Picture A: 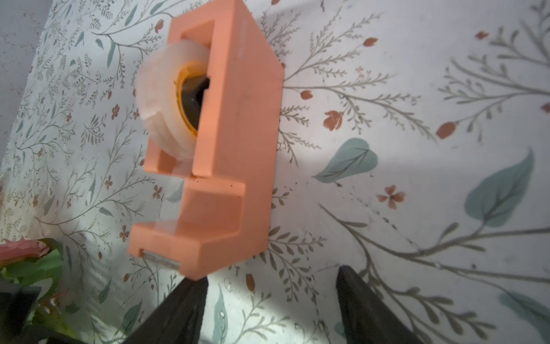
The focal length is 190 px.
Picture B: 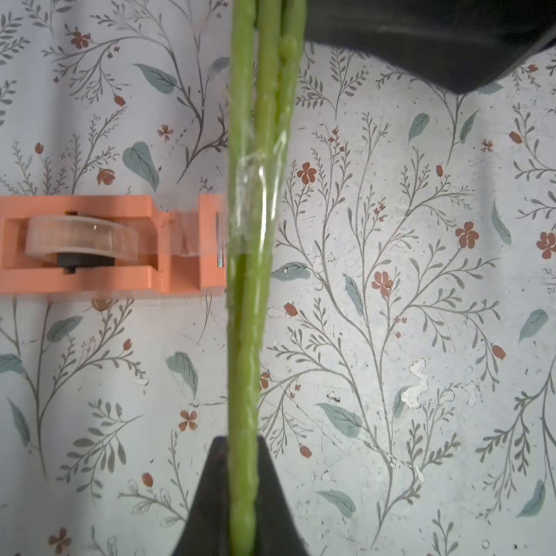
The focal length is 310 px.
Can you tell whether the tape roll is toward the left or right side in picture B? left
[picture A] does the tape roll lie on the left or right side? left
